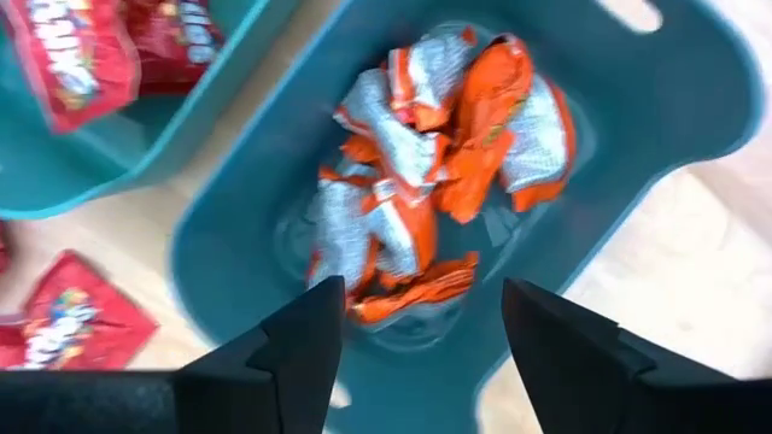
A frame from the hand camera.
TCP aim correction toward the teal bin at (660,86)	right: 101 millimeters / up: 51 millimeters
TCP aim correction toward the red candy packet at (85,330)	left: 178 millimeters / down: 78 millimeters
the red candy packet at (85,330) forward separation from the gripper tips along the gripper's axis	82 millimeters
TCP to the teal bin at (660,86) along tool axis	71 millimeters
